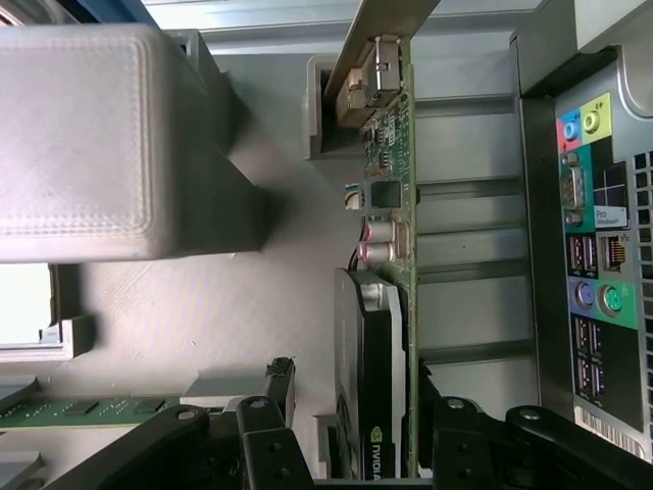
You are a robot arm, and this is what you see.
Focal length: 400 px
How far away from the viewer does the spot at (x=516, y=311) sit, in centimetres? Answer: about 19.4 cm
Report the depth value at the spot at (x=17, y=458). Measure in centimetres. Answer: about 18.5 cm
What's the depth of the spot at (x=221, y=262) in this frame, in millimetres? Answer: about 188 mm
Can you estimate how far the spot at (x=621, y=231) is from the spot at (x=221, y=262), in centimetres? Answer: about 16.3 cm
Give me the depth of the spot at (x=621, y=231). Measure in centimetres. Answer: about 14.4 cm
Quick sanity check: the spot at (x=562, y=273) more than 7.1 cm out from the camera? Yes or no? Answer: yes
